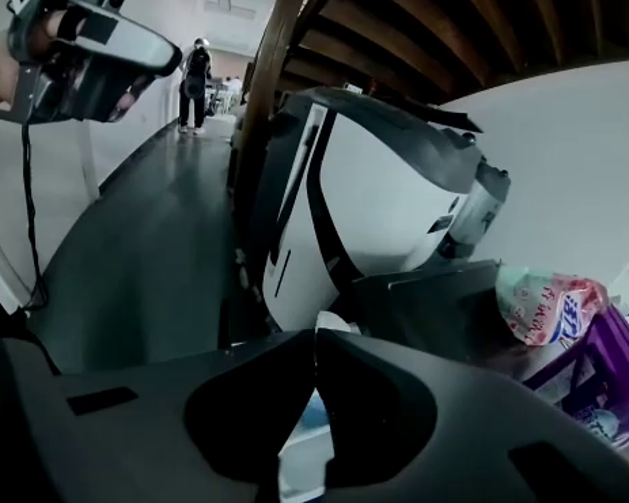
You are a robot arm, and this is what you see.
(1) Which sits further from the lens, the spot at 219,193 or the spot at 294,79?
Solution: spot at 219,193
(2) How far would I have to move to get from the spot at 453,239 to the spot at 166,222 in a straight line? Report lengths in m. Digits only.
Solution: 1.87
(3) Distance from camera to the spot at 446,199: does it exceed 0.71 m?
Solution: no
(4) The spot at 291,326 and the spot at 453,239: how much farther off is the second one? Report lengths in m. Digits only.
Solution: 0.20
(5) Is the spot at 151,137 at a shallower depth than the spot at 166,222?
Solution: no
